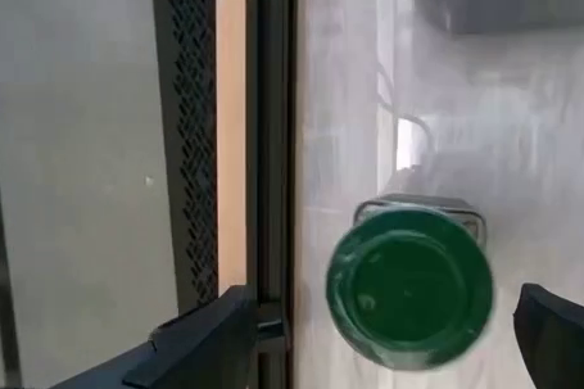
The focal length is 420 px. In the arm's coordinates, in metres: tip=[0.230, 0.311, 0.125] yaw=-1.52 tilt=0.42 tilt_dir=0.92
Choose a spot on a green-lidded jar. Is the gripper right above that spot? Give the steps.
Green-lidded jar: at (410, 289)
Going straight down, the gripper lands at: (391, 301)
Offset right in the image ≈ 0.005 m
Offset up in the image ≈ 0.004 m
Image right, in the arm's axes = (cos(yaw), sin(yaw)) = (cos(-1.52), sin(-1.52)) = (0.051, -0.999)
Image up, in the arm's axes = (-sin(yaw), cos(yaw)) = (0.999, 0.051)
Move = offset right × image right + offset up × image up = 0.005 × (0.051, -0.999) + 0.004 × (0.999, 0.051) = (0.004, -0.005) m
Goal = tip + move = (0.230, 0.311) + (0.004, -0.005) = (0.234, 0.306) m
Distance to move = √(0.004² + (-0.005)²) = 0.006 m
Lined up (within 0.02 m)? 0.006 < 0.02, so yes
